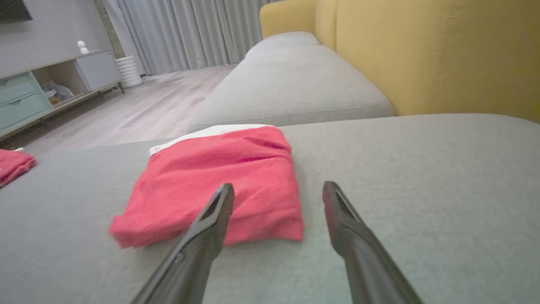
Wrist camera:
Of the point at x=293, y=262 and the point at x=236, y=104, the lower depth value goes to the point at x=293, y=262.
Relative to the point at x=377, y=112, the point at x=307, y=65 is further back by 30 cm.
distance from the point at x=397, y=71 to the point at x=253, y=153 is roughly 55 cm
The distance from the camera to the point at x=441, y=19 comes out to 44 cm.
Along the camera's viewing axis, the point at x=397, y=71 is 59 cm out.
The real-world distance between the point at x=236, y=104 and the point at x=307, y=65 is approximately 38 cm.
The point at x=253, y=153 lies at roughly 23 cm from the camera.
